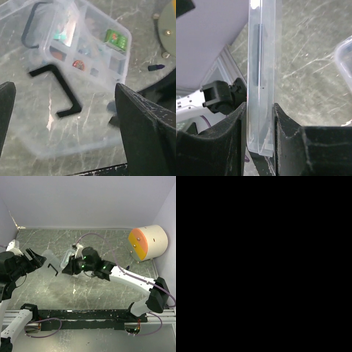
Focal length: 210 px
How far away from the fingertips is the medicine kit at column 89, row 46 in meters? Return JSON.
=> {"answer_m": 0.285}
